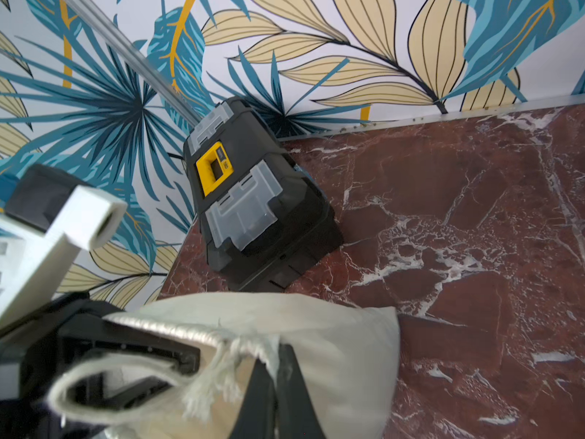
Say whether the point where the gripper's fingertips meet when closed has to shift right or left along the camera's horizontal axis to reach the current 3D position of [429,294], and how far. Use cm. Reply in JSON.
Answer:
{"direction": "right", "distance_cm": 20.2}

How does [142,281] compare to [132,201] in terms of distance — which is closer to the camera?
[132,201]

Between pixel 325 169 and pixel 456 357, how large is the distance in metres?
0.39

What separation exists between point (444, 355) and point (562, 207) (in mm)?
236

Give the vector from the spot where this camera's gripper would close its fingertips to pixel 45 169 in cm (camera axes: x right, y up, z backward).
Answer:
(-12.8, 7.4, -2.8)

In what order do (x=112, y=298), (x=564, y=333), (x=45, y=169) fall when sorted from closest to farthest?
(x=45, y=169) < (x=564, y=333) < (x=112, y=298)

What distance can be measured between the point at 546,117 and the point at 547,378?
0.35 meters

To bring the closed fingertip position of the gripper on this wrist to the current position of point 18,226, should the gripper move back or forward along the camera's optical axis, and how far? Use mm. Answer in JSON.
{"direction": "forward", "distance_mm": 25}

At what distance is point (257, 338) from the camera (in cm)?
9.2

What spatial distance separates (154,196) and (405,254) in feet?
2.21

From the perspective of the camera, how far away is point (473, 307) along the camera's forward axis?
1.129ft

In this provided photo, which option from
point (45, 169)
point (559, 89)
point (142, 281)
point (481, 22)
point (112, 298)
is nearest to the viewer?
point (45, 169)

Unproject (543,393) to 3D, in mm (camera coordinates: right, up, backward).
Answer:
(267, -173, -287)

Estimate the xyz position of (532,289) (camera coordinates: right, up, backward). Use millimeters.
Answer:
(292, -80, -326)

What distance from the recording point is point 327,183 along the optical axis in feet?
1.82

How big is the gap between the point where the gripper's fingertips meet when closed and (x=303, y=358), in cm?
6.6

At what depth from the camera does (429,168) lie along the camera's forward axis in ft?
1.50

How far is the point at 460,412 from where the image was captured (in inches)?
12.11

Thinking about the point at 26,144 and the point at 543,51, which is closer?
the point at 543,51

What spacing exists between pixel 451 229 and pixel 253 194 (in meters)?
0.31

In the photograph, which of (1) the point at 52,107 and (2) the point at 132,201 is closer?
(1) the point at 52,107

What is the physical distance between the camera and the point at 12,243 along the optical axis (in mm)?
125

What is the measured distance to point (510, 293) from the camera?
0.33 meters

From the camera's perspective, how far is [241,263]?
36.9cm

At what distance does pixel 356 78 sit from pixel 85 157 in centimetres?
64.6

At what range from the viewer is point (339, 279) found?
44.6cm

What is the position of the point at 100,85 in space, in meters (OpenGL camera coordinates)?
(-0.480, 0.313, -0.575)
